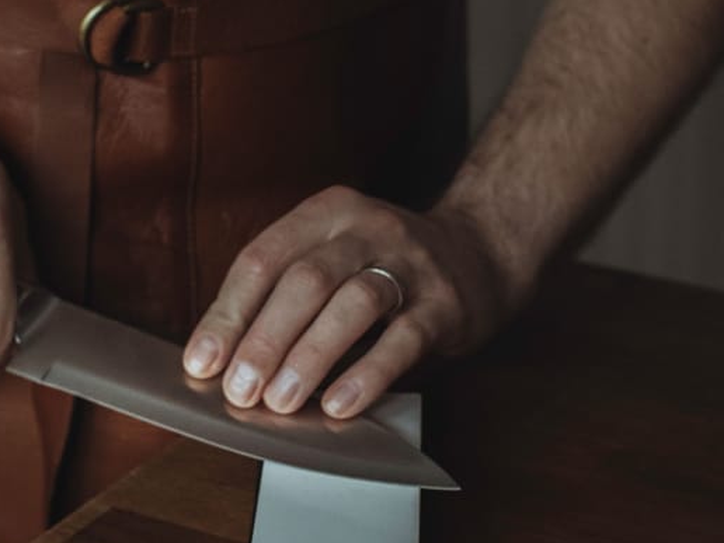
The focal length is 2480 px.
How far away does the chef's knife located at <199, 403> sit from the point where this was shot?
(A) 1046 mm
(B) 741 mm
A
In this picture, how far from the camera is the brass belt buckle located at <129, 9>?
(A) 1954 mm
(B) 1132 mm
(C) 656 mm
B
